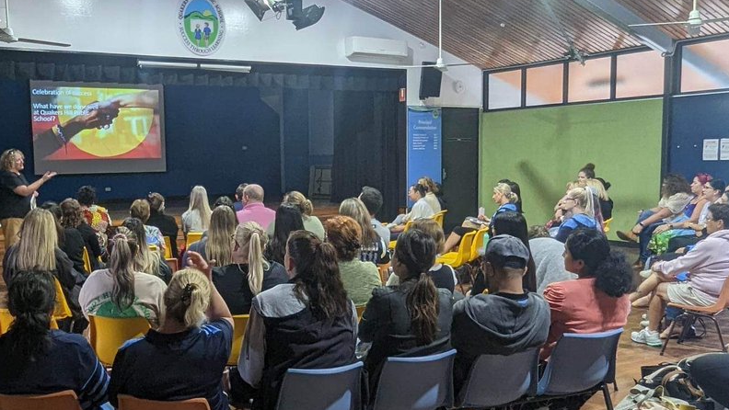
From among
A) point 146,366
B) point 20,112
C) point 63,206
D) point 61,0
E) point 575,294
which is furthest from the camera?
point 20,112

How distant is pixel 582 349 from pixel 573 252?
55 centimetres

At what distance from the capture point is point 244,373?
280 cm

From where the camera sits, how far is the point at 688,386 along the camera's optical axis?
11.9ft

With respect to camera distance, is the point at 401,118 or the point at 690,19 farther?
the point at 401,118

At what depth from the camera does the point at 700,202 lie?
7553mm

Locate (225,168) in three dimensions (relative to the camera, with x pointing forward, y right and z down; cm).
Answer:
(1286, -256, -67)

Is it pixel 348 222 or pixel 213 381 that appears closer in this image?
pixel 213 381

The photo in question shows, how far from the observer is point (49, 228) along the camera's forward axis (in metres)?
4.03

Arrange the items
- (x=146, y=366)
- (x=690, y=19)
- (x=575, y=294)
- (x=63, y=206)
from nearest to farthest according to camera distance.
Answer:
(x=146, y=366)
(x=575, y=294)
(x=63, y=206)
(x=690, y=19)

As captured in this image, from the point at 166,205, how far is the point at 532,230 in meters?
7.81

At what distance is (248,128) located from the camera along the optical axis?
516 inches

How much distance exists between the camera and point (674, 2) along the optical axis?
9.00 metres

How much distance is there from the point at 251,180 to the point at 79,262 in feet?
28.0

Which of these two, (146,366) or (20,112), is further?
(20,112)

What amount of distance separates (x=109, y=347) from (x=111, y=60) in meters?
6.90

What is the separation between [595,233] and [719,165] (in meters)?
7.51

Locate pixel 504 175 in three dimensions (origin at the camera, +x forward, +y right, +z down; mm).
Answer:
(12872, 2477, -523)

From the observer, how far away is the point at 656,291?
214 inches

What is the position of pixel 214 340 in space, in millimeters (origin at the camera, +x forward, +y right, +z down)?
(2524, -548, 497)

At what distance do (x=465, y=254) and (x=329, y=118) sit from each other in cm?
734

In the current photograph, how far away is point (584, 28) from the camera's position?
10617 mm

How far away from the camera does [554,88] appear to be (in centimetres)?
1206
